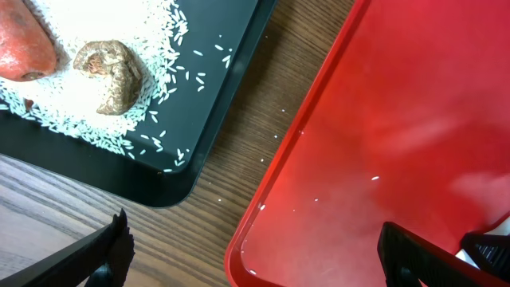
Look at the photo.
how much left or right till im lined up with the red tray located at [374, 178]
Right 10.8 centimeters
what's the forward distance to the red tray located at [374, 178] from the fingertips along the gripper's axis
12.3 centimeters
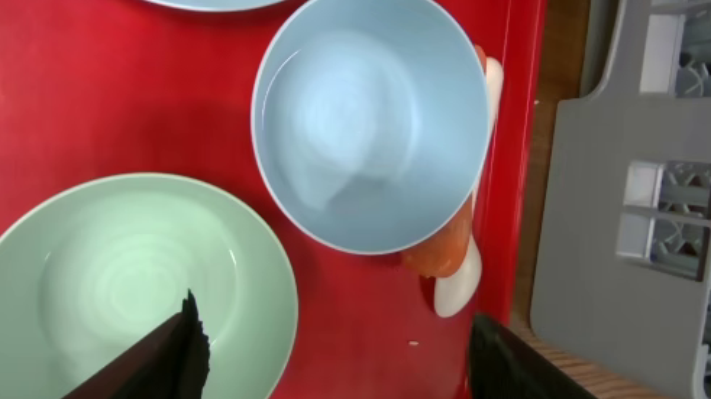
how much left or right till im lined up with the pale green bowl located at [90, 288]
Left 10.9 centimeters
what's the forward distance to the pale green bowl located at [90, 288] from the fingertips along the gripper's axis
9.4 centimeters
